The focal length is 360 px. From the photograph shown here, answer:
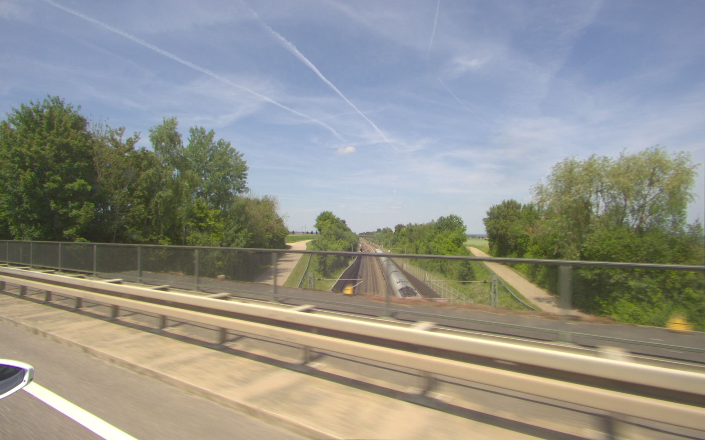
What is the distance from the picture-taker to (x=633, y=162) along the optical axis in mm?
27197

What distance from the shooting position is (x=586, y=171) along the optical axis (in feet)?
91.9

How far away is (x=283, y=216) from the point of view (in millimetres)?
67880

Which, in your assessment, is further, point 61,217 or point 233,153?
point 233,153

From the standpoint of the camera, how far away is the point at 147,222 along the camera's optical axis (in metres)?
26.3

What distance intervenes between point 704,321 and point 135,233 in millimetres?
34955

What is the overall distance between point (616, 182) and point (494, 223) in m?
35.5

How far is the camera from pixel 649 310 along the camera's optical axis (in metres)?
24.3

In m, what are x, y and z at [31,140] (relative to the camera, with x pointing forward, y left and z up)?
(18.20, 16.25, 4.18)

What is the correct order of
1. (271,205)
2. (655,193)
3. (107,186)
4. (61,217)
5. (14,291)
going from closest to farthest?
(14,291), (61,217), (107,186), (655,193), (271,205)

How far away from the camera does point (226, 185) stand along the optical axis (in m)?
44.0

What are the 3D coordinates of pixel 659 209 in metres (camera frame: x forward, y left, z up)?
(24.65, -20.98, 1.13)

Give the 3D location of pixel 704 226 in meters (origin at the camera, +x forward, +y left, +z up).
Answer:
(21.97, -21.41, 0.04)

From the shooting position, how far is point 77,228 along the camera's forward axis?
1995 cm

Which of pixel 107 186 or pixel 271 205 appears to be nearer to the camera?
pixel 107 186

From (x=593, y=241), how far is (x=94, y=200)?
1325 inches

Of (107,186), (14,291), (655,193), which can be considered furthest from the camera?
(655,193)

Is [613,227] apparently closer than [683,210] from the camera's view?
No

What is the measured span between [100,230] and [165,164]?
643cm

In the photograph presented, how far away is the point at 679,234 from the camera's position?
2369 centimetres

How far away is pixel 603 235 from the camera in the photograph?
88.4 ft

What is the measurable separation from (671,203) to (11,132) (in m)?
43.5

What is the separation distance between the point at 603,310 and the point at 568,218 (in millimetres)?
7260
